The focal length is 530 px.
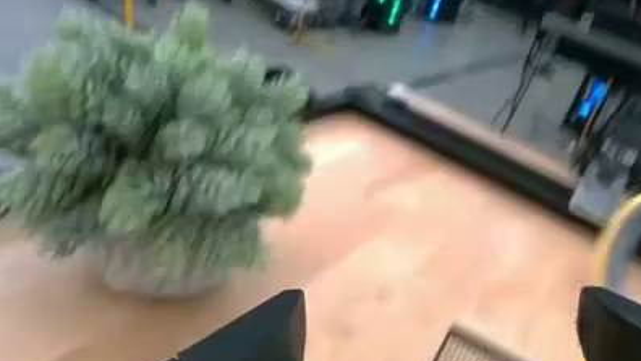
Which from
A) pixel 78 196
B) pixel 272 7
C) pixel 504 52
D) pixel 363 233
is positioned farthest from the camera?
pixel 504 52

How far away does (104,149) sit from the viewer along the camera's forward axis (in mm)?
243

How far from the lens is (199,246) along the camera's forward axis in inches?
9.83

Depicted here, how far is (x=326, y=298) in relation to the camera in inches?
13.42

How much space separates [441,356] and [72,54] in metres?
0.225

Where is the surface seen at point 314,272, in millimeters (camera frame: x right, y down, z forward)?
(-3, 63, 360)

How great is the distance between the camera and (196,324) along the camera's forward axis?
0.974ft

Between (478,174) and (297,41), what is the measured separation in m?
3.658

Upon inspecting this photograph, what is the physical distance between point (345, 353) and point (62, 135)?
18.2 cm

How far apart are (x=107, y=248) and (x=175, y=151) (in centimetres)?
6.5

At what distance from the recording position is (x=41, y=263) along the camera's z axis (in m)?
0.311

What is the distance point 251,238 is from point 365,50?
425.7 cm

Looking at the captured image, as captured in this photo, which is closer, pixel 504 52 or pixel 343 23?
pixel 343 23

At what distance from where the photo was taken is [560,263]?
45.1 centimetres

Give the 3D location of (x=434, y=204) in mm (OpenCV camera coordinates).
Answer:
(109, 23, 491)

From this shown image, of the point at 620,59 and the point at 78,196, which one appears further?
the point at 620,59

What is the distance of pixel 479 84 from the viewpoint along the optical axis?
14.607 ft

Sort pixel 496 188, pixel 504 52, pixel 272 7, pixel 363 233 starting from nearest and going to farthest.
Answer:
pixel 363 233
pixel 496 188
pixel 272 7
pixel 504 52

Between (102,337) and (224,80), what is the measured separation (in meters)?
0.142

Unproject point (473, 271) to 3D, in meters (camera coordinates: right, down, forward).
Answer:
(0.123, 0.073, 0.408)

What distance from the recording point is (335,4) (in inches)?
192.00

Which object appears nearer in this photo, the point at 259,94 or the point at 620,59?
the point at 259,94

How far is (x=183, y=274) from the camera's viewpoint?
0.903 ft
